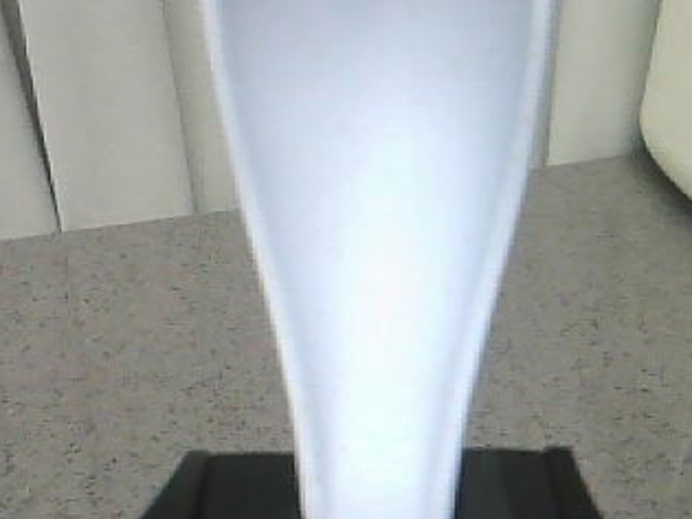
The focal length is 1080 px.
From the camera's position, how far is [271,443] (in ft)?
1.895

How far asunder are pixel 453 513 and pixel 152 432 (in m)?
0.502

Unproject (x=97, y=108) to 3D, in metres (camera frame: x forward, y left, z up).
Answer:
(0.708, 0.161, 0.097)

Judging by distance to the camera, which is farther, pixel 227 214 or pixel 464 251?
pixel 227 214

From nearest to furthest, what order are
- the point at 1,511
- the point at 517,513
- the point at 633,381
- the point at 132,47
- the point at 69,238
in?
the point at 517,513, the point at 1,511, the point at 633,381, the point at 132,47, the point at 69,238

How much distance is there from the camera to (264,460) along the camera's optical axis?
4.48 inches

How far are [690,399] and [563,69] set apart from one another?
276 mm

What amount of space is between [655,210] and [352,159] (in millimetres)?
670

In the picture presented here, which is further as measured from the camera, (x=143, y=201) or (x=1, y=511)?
(x=143, y=201)

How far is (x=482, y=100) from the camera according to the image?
0.387ft

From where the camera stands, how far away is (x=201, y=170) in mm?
770

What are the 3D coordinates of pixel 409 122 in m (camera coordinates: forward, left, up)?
(0.120, -0.007, 0.015)

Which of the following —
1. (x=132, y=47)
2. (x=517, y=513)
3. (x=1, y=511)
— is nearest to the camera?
(x=517, y=513)

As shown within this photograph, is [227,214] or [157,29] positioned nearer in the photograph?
[157,29]

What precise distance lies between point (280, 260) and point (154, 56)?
612mm

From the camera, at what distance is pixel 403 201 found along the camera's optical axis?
11.9cm

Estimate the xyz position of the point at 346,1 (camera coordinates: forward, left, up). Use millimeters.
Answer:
(120, 0, 29)

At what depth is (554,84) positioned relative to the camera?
77.8 centimetres

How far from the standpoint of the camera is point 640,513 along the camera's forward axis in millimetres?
533

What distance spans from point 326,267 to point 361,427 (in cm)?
2.2

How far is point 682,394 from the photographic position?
1.976 ft

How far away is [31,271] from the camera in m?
0.715

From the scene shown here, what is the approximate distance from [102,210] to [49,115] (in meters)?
0.080
